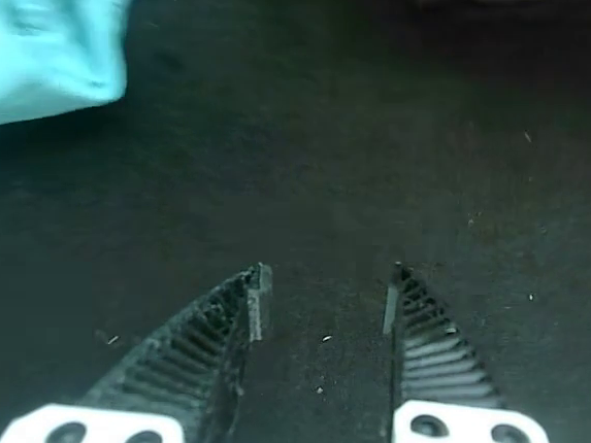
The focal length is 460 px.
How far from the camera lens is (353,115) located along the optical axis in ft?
0.575

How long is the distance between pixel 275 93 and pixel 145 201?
6.4 centimetres

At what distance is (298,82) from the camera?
17.3cm

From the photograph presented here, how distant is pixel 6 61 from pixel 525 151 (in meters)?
0.181

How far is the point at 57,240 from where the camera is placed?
7.12 inches

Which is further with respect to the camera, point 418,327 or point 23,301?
point 23,301

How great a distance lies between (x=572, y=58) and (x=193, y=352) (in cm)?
17.1

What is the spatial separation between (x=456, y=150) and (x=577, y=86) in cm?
5.1

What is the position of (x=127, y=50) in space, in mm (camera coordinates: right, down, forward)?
(-61, -62, 170)

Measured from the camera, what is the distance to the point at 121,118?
0.174 m

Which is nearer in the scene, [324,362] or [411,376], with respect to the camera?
[411,376]

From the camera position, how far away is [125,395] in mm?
86

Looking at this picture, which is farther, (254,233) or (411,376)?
(254,233)

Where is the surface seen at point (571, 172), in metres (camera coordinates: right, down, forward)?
(0.107, -0.019, 0.179)

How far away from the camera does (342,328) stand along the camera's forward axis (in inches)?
7.40

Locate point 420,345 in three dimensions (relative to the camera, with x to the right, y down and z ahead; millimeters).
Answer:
(27, 26, 100)

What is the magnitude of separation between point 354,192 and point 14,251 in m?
0.133

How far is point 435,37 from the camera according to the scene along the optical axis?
0.171 meters

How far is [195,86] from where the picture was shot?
0.172 meters

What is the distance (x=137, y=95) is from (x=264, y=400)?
130mm

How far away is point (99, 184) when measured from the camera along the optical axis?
17.8 centimetres
